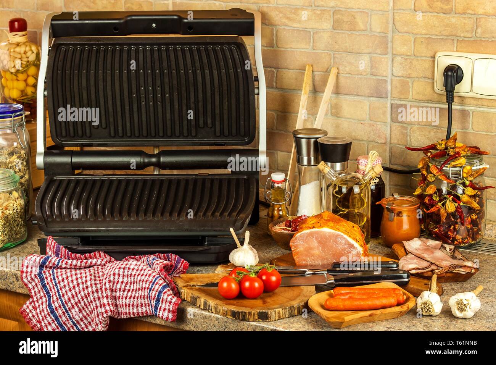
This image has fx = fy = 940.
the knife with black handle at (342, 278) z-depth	133.3 cm
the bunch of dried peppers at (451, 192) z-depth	144.4 cm
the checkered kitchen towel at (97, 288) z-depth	134.3 cm
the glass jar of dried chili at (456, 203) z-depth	143.9 cm
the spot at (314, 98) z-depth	164.1 cm
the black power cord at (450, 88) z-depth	147.9 cm
